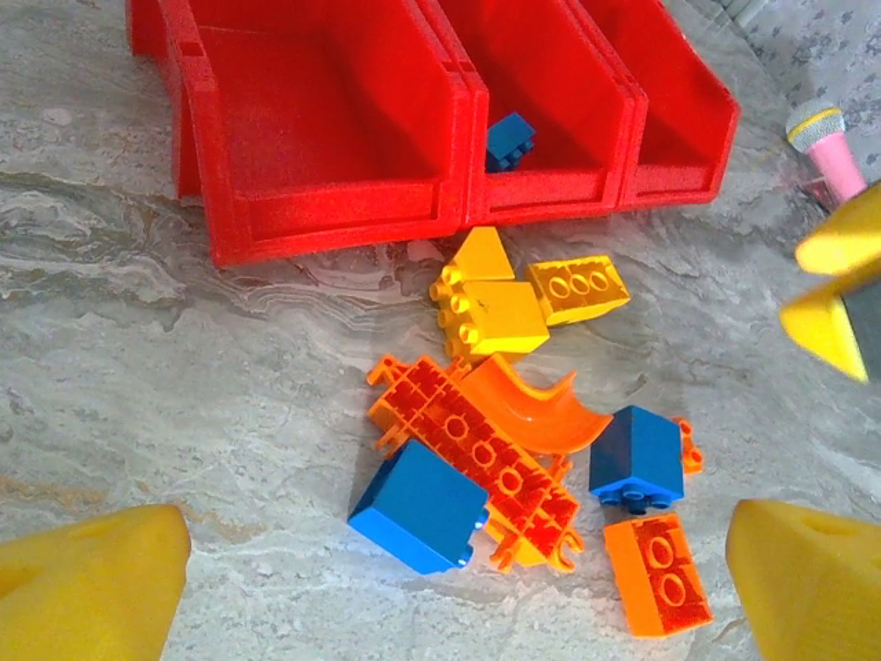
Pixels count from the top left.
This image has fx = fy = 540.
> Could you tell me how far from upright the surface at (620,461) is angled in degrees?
2
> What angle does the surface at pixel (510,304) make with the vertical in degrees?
89
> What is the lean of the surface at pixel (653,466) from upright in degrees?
89
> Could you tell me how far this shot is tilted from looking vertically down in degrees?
37
